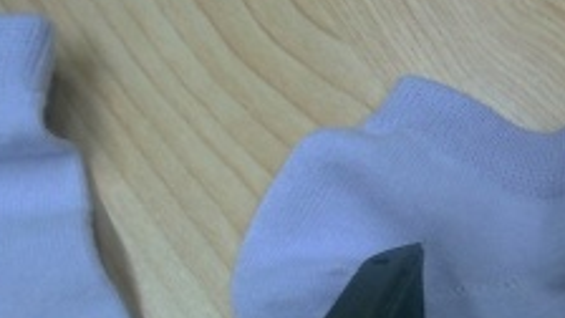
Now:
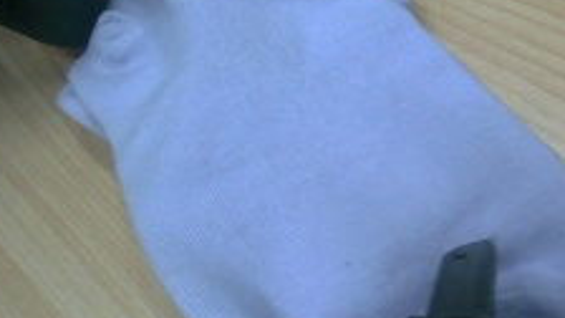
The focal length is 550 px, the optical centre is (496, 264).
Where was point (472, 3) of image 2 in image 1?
[192, 139]
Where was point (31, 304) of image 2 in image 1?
out of view
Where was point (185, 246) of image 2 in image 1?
out of view
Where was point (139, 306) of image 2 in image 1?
out of view
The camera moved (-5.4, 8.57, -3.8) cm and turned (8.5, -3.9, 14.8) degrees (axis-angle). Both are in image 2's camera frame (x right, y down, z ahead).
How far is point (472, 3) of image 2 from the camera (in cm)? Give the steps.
In image 1: (192, 139)
Lens distortion: small
Corrected for the turn = (192, 139) rotated by (-8.5, 3.9, -14.8) degrees = (232, 297)
Shift in y = 297 − 3 = 294 px
Pixels from centre = 297 − 264 = 33 px
Depth = (focal length × move down − pixels from centre × move ahead) ÷ shift = (550 × 8.57 − 33 × (-3.8)) ÷ 294 = (4713.5 − (-125.4)) ÷ 294 = 4838.9 ÷ 294 = 16.5 cm
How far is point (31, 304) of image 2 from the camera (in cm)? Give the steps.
In image 1: out of view, so can't triangulate
Depth by eye ≈ 13.1 cm
